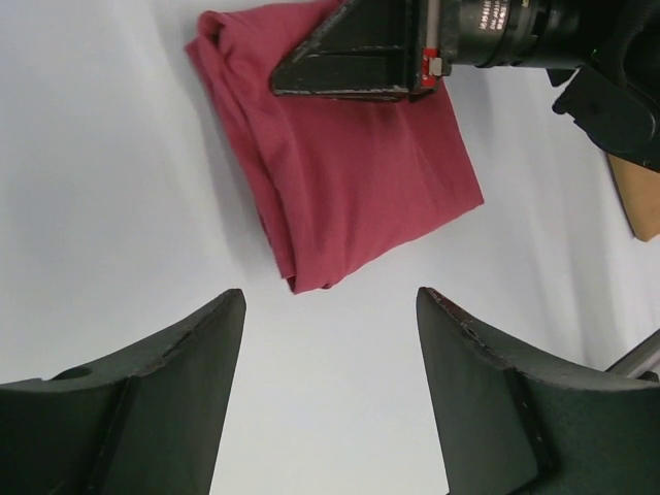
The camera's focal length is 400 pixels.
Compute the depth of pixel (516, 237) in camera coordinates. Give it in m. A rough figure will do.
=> 0.37 meters
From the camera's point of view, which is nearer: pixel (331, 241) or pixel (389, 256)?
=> pixel (331, 241)
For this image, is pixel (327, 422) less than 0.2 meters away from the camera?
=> no
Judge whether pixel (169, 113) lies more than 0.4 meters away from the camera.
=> no
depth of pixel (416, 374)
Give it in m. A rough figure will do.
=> 0.33 meters
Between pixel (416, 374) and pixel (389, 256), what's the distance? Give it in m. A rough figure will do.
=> 0.10 meters
